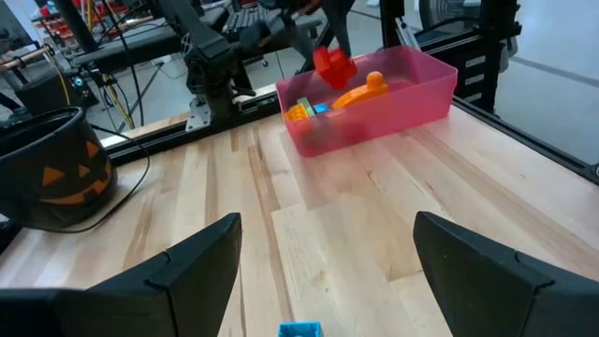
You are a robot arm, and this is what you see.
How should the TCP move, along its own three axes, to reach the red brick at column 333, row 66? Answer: right by 28 mm / up by 49 mm / forward by 302 mm
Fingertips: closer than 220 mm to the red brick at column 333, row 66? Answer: nope
